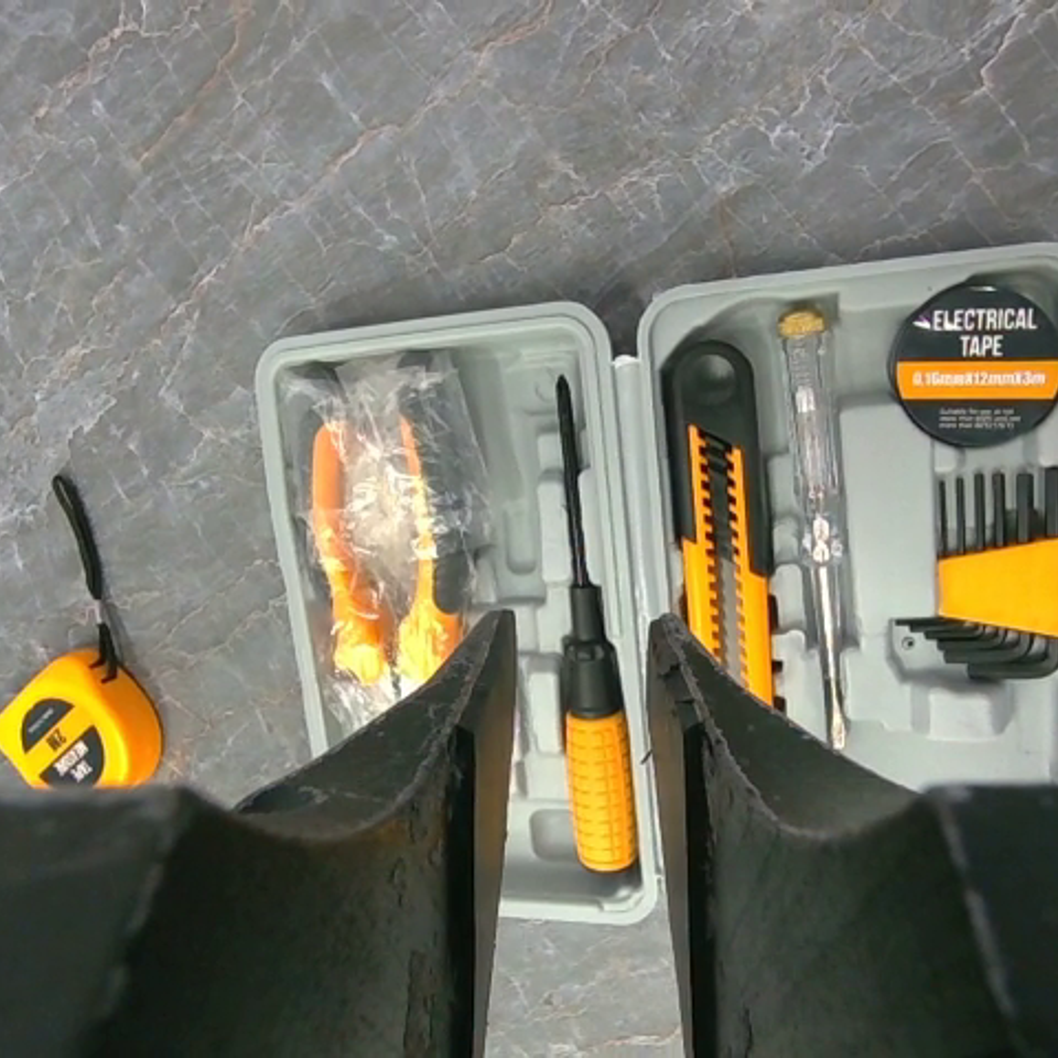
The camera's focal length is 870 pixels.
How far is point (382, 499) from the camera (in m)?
0.275
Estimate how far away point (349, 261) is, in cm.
29.3
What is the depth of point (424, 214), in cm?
28.3
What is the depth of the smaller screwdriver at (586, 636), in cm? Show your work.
True size: about 15.9 cm
Edge pixels: (561, 377), (609, 871)
Size in the image = sqrt((609 - 561)^2 + (871 - 377)^2) = 496 px
Depth = focal length * true size / size in the image = 870 * 15.9 / 496 = 27.9 cm
